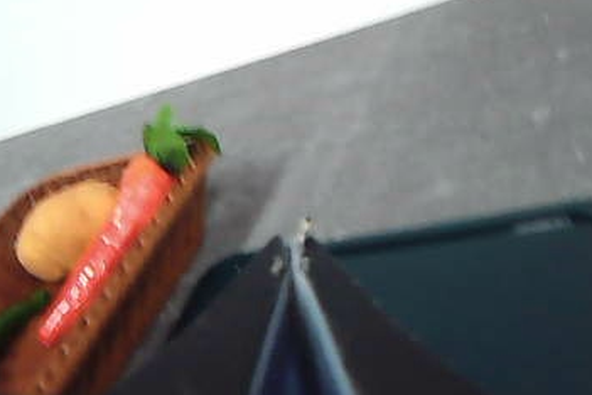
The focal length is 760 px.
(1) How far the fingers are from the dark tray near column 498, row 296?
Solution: Roughly 11.4 inches.
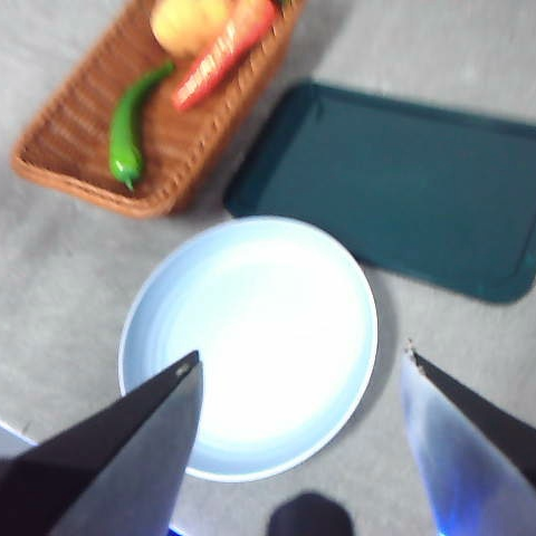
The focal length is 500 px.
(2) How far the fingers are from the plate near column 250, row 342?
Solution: Roughly 10.7 inches.
